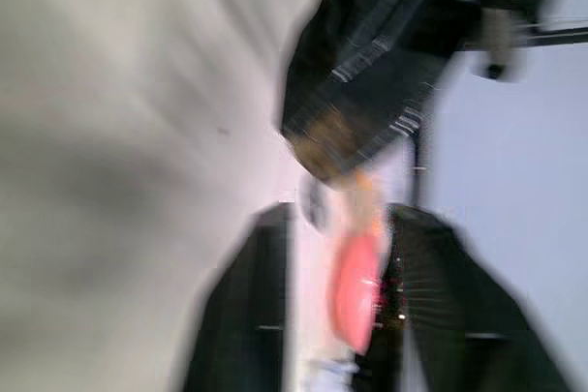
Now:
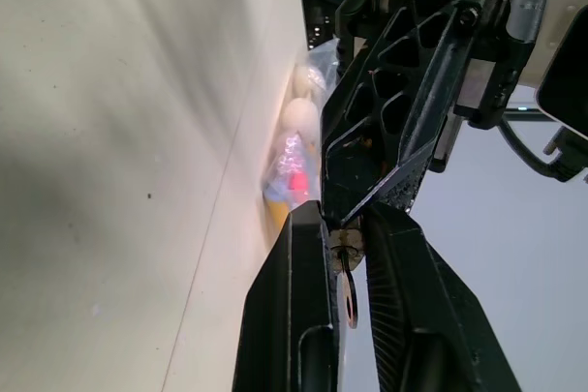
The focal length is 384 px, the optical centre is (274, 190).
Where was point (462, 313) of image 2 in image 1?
on the gripper
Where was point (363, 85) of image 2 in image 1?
moved
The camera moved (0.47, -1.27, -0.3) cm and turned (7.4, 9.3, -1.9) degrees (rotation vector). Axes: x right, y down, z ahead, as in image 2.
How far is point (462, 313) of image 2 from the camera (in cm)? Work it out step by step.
Same point in image 1: it moves with the camera, so can't triangulate
Estimated depth ≈ 6.2 cm
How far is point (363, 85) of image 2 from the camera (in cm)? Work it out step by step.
Same point in image 1: it moved, so can't triangulate
Estimated depth ≈ 9.8 cm
